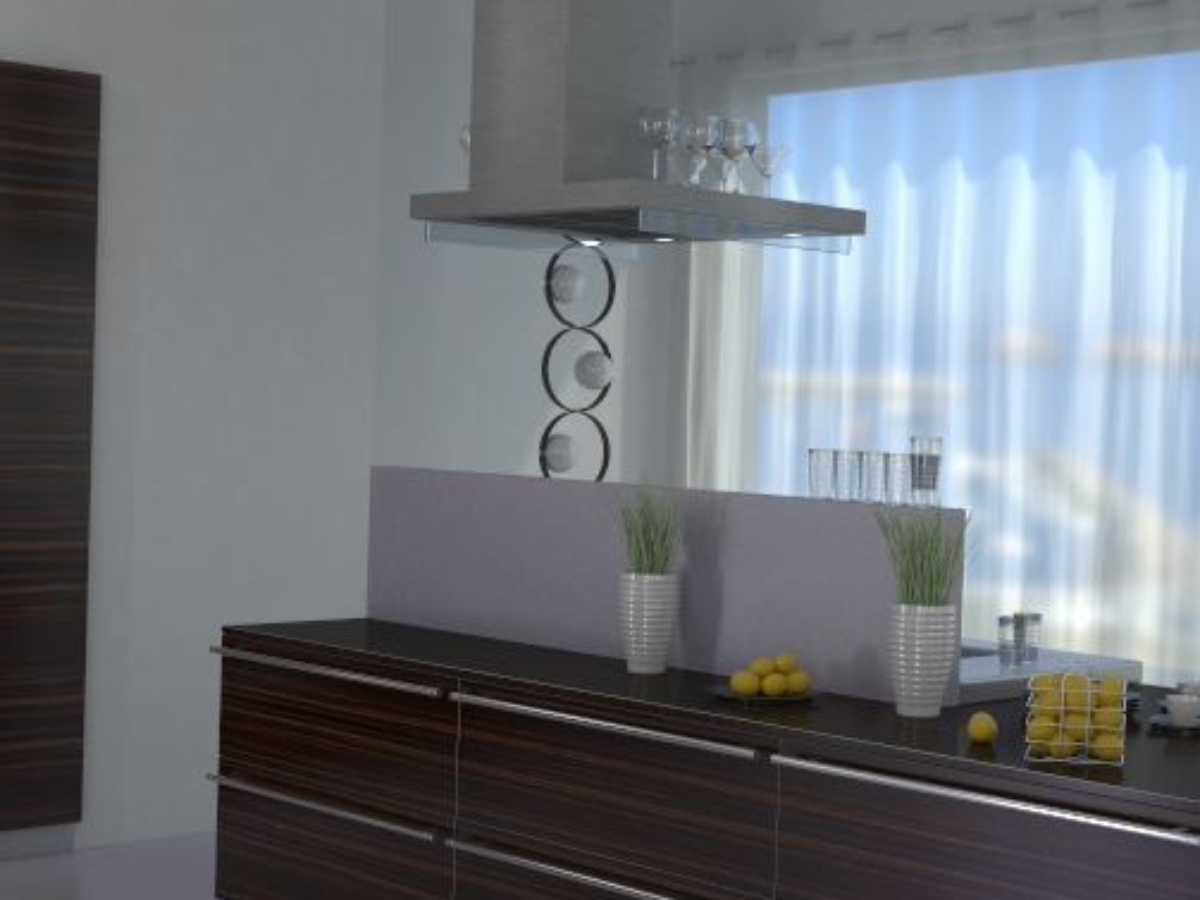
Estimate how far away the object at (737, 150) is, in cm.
600.1
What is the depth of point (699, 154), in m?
5.830
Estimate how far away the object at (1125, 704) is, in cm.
474.6
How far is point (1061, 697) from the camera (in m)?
4.735
